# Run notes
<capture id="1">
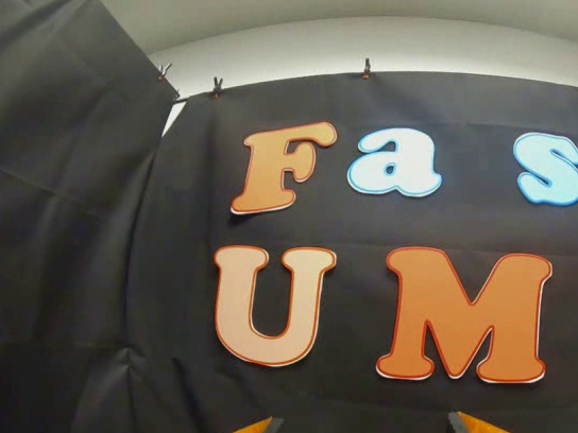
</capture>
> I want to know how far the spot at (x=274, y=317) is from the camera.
28.5 inches.
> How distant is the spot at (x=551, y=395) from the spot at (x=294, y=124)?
I'd say 39.4 inches.
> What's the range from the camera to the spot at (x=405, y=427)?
Roughly 20.9 inches from the viewpoint.
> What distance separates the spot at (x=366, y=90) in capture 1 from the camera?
Maybe 36.4 inches.
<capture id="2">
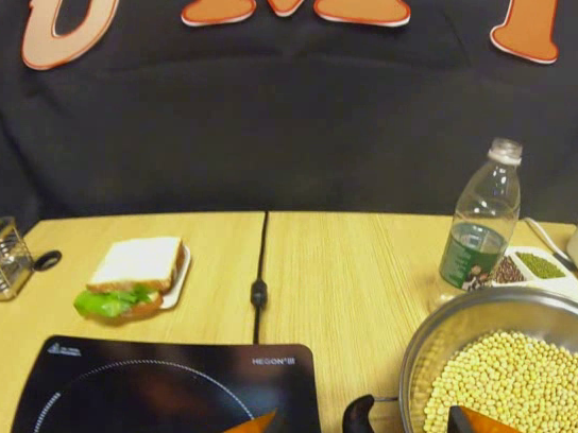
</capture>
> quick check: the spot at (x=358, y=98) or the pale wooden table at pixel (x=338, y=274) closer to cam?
The pale wooden table at pixel (x=338, y=274) is closest.
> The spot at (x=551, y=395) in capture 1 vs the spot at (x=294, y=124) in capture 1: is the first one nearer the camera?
yes
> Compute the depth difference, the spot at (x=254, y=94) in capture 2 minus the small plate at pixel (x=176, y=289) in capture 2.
Roughly 6.1 inches farther from the camera.
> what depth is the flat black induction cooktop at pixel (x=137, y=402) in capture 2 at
About 7.9 inches.
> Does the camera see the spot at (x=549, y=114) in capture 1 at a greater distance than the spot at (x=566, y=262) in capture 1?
yes
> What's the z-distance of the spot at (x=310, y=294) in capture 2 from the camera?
About 14.8 inches from the camera.
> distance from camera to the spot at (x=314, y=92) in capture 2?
I'd estimate 20.9 inches.
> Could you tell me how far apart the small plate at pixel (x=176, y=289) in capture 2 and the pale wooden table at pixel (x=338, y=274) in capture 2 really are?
Somewhere around 7.8 inches.
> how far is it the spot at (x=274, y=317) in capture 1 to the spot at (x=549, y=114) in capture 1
The distance is about 36.4 inches.
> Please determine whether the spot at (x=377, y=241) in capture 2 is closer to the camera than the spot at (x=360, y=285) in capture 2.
no
